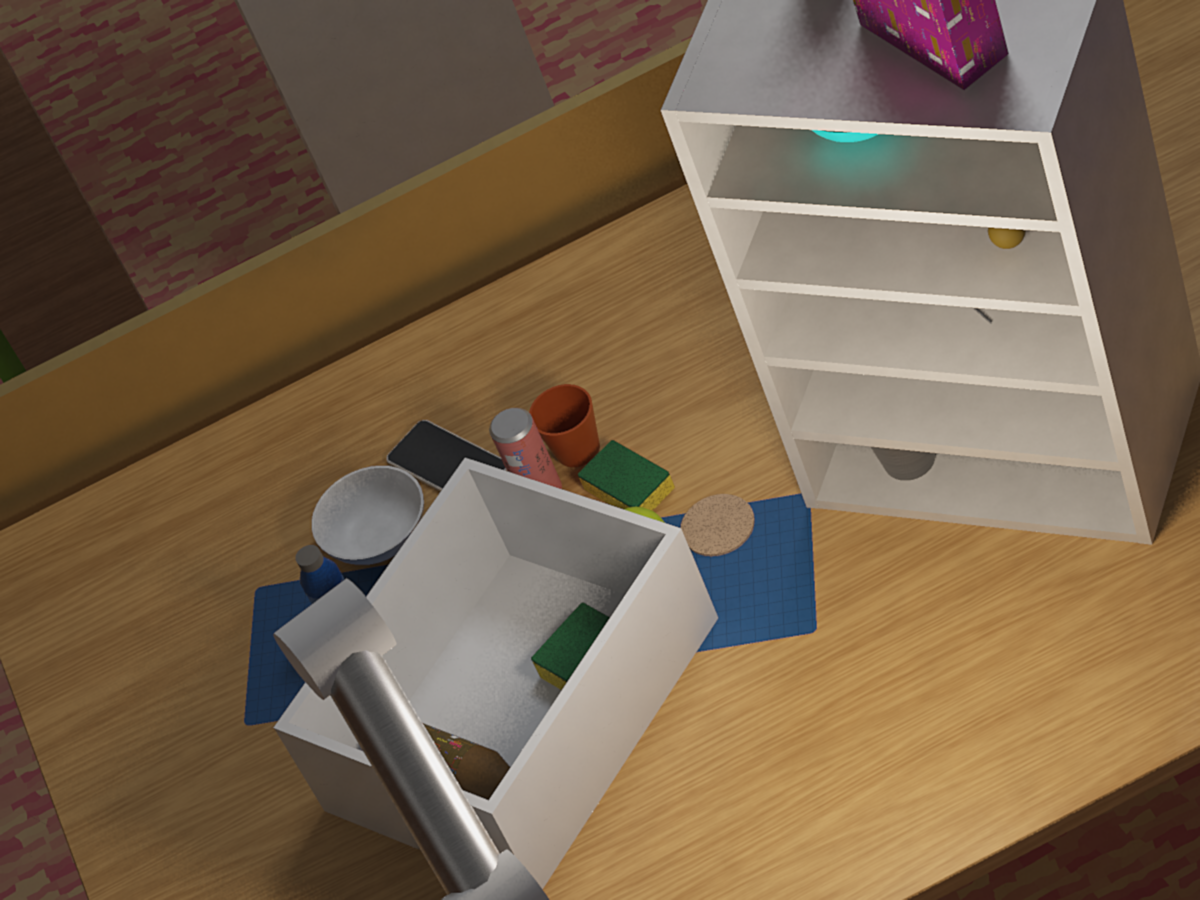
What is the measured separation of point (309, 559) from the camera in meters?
3.924

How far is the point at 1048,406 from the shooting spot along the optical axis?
12.297 ft

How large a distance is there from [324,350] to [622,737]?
809 millimetres

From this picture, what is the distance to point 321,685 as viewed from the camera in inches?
126.21

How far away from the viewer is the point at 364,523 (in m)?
4.108

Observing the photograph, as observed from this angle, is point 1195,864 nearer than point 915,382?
No

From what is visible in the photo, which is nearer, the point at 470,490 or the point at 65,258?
the point at 470,490

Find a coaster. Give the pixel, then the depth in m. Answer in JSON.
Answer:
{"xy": [717, 524], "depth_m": 3.957}

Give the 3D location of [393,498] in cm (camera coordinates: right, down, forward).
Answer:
(-25.1, 5.9, 411.0)

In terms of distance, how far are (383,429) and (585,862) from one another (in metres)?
0.730

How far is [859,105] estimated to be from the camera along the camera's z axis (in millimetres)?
3375

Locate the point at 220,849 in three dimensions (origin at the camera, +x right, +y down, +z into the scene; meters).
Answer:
(-0.433, 0.456, 3.861)

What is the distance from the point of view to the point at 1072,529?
3.802 meters

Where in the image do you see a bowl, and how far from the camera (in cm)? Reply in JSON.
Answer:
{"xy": [368, 515], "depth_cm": 411.4}

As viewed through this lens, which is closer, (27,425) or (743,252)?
(743,252)

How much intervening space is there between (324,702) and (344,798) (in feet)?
0.363

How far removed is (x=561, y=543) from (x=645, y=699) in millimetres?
234

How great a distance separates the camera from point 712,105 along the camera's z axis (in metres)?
3.433

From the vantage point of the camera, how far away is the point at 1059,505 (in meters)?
3.824
